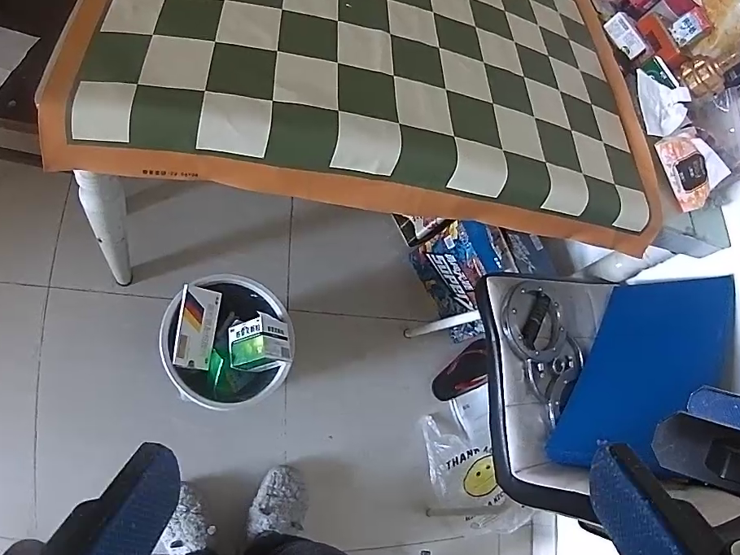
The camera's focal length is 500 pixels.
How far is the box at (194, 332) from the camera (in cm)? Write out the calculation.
True span ≈ 14.9 cm
Edges: (189, 367), (202, 287)
Span in the image = √((202 - 189)² + (367 - 287)²) = 81 px
Distance from the camera = focal length · true span / span in the image = 500 · 14.9 / 81 = 92.0 cm
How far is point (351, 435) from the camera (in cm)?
121.3
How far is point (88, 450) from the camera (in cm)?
95.1
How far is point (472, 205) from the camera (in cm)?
64.0
